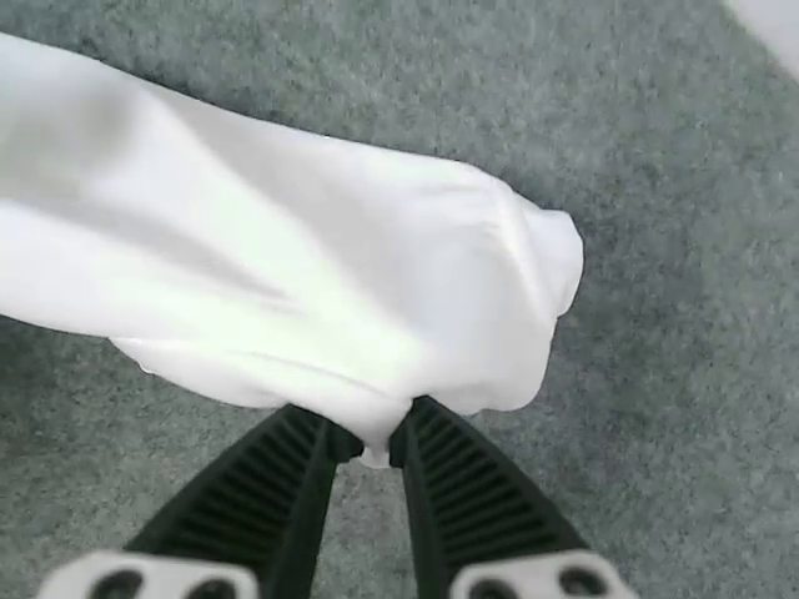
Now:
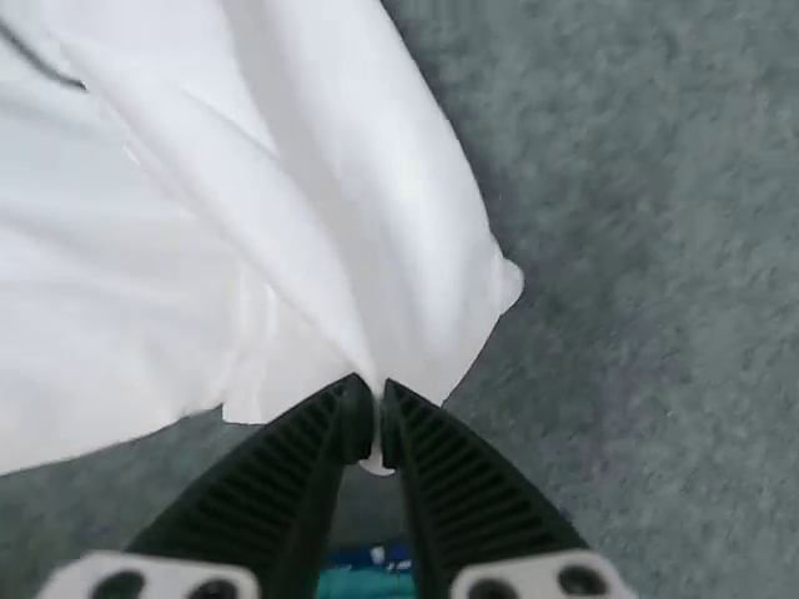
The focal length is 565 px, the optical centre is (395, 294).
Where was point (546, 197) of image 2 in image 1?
[627, 317]
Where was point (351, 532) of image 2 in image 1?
out of view
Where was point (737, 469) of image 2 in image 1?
out of view
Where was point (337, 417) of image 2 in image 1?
on the gripper
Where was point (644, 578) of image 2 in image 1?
out of view
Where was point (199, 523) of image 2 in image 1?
on the gripper
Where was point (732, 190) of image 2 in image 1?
out of view
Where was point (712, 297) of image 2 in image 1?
out of view
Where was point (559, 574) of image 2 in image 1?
on the gripper
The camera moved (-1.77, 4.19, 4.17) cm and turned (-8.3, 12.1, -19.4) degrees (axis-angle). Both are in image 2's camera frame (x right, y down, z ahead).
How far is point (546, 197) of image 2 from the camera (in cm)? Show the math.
Same point in image 1: (627, 317)
Lens distortion: small
With the camera's turn undone = (627, 317) rotated by (8.3, -12.1, 19.4) degrees = (492, 289)
Shift in y = 289 - 197 = 92 px
Pixels from centre = 289 - 294 = -5 px
Depth = (focal length * move down - pixels from centre * move ahead) / shift = (565 * 4.19 - (-5) * 4.17) / 92 = (2367.35 - (-20.85)) / 92 = 2388.2 / 92 = 26.0 cm
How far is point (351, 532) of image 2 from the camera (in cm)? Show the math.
Same point in image 1: out of view, so can't triangulate
Depth by eye: about 27.6 cm
